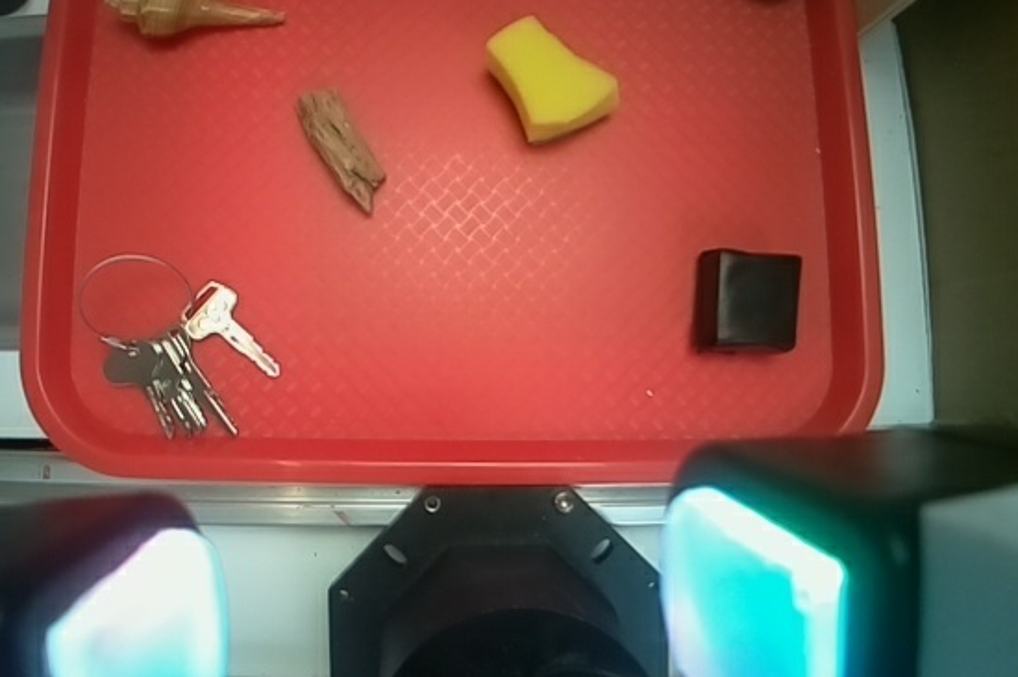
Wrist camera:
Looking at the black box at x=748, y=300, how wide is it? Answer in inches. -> Somewhere near 2in.
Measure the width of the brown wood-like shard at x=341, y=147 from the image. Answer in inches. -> 1in
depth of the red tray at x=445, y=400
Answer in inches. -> I'd estimate 12in.
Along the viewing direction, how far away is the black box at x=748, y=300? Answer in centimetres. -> Maybe 28cm.
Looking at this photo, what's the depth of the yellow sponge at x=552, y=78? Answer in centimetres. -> 27cm.
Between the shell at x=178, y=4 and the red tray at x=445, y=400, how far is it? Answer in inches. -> 9in
